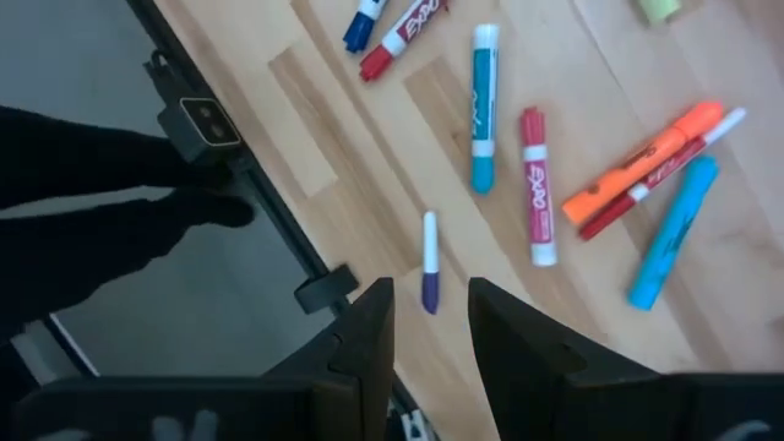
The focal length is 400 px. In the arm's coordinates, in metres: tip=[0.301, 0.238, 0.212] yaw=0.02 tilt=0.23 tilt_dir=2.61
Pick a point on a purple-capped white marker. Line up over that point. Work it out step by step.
Purple-capped white marker: at (429, 226)
Going straight down, the gripper lands at: (462, 181)
Gap right in the picture ≈ -0.025 m
Gap up in the picture ≈ -0.036 m
Picture right, in the arm's axes = (cos(yaw), sin(yaw)) = (cos(0.02), sin(0.02)) = (1.000, 0.020)
Picture up, in the arm's axes = (-sin(yaw), cos(yaw)) = (-0.020, 1.000)
Move = gap right · picture right + gap up · picture up = -0.025 · (1.000, 0.020) + (-0.036) · (-0.020, 1.000) = (-0.024, -0.036) m
New position = tip + move = (0.301, 0.238) + (-0.024, -0.036) = (0.277, 0.202) m
Length of the move = √((-0.024)² + (-0.036)²) = 0.043 m
Lined up already (within 0.02 m)? 0.043 ≥ 0.02, so no
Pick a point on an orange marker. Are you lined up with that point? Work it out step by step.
Orange marker: at (701, 120)
Going straight down, the gripper lands at: (462, 181)
Gap right in the picture ≈ 0.162 m
Gap up in the picture ≈ 0.049 m
Picture right, in the arm's axes = (cos(yaw), sin(yaw)) = (cos(0.02), sin(0.02)) = (1.000, 0.020)
Picture up, in the arm's axes = (-sin(yaw), cos(yaw)) = (-0.020, 1.000)
Move = gap right · picture right + gap up · picture up = 0.162 · (1.000, 0.020) + 0.049 · (-0.020, 1.000) = (0.161, 0.052) m
New position = tip + move = (0.301, 0.238) + (0.161, 0.052) = (0.462, 0.290) m
Length of the move = √(0.161² + 0.052²) = 0.169 m
Lined up (within 0.02 m)? 0.169 ≥ 0.02, so no
